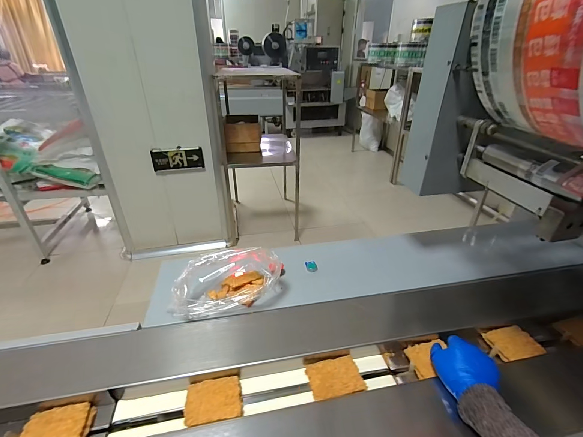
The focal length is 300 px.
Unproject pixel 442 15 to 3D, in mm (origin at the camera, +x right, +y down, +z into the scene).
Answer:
(313, -421, 611)

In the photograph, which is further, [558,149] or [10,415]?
[10,415]

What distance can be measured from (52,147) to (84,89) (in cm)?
56.3

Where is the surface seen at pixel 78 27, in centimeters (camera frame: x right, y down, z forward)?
(-104.8, -93.9, 145.0)

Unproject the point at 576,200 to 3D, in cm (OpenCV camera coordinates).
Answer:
(42.1, -2.7, 43.7)

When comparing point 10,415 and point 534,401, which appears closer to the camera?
point 10,415

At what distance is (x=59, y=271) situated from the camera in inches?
80.30

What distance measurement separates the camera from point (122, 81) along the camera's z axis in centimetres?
162.3

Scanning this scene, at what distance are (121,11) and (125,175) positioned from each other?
2.893 ft

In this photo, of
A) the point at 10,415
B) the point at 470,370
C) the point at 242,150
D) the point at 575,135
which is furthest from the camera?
the point at 242,150

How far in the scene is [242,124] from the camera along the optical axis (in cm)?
211.0

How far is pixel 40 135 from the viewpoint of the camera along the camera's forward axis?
217.4cm

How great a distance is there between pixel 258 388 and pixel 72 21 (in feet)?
6.067

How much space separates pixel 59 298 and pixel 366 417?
204.6 centimetres

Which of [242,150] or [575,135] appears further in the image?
[242,150]

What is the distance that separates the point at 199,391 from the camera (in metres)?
0.508

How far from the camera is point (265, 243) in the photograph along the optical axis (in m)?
2.327

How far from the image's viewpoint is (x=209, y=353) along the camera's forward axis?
1373 millimetres

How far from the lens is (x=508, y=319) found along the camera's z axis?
81.1 cm

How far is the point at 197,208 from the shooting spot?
2096 millimetres

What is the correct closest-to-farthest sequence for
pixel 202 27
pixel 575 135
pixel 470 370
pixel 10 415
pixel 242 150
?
1. pixel 575 135
2. pixel 470 370
3. pixel 10 415
4. pixel 202 27
5. pixel 242 150

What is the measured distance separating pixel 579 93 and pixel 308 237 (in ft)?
6.995

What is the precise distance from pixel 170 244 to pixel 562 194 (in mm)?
2190
